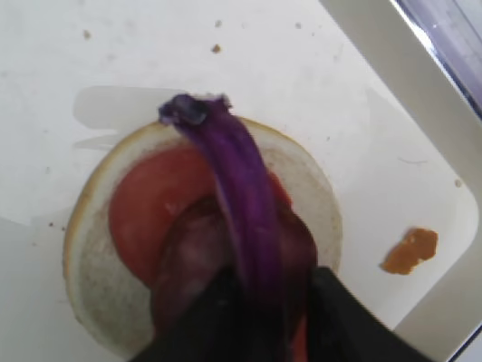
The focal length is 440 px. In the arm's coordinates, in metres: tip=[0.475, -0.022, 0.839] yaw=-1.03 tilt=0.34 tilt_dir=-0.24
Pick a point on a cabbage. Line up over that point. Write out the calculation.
Cabbage: at (245, 227)
Spot straight below the gripper: (276, 299)
Offset right in the image ≈ -0.011 m
Offset up in the image ≈ 0.023 m
Image right, in the arm's axes = (cos(yaw), sin(yaw)) = (cos(-1.03), sin(-1.03)) = (0.515, -0.857)
Image up, in the arm's axes = (-sin(yaw), cos(yaw)) = (0.857, 0.515)
Move = offset right * image right + offset up * image up = -0.011 * (0.515, -0.857) + 0.023 * (0.857, 0.515) = (0.014, 0.021) m
New position = tip + move = (0.475, -0.022) + (0.014, 0.021) = (0.489, -0.001) m
Distance to move = sqrt(0.014^2 + 0.021^2) = 0.025 m
Lined up before the move (within 0.02 m)? 0.025 >= 0.02, so no
